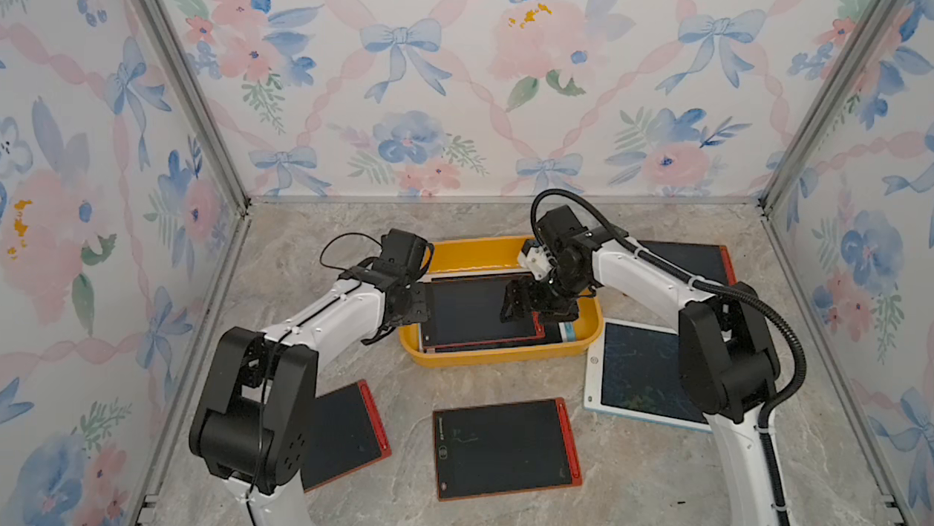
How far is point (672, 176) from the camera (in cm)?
121.9
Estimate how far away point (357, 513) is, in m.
0.83
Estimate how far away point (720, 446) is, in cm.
63.8
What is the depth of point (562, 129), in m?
1.13
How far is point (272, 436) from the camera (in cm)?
48.5
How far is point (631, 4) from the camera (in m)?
0.94
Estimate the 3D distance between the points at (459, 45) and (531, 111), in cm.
19.3
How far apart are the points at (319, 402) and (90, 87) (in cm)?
58.0
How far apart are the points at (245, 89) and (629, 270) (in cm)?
79.2
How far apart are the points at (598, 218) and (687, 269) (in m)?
0.15
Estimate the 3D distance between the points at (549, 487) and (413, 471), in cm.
21.2
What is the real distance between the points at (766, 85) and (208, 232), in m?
1.14
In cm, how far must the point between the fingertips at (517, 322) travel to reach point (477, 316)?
8.1
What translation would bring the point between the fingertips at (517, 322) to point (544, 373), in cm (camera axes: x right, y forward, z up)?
4.4, -3.1, -8.4
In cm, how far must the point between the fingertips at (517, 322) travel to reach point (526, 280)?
11.1
